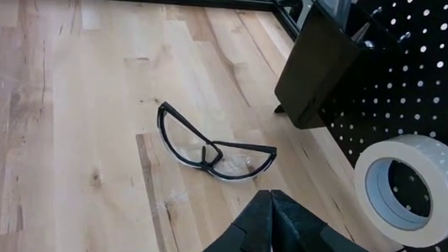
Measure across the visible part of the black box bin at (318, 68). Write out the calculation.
Actual size ≈ 8.9 cm
Edges: (301, 33), (352, 89)
Size in the image = √((352 - 301)² + (89 - 33)²) = 76 px
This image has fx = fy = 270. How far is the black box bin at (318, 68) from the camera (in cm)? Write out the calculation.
Distance = focal length · actual size / size in the image = 270 · 8.9 / 76 = 31.6 cm
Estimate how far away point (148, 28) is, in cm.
49.2
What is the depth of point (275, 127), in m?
0.43
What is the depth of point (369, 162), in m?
0.31
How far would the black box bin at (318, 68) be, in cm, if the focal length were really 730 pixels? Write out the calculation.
Distance = focal length · actual size / size in the image = 730 · 8.9 / 76 = 85.5 cm
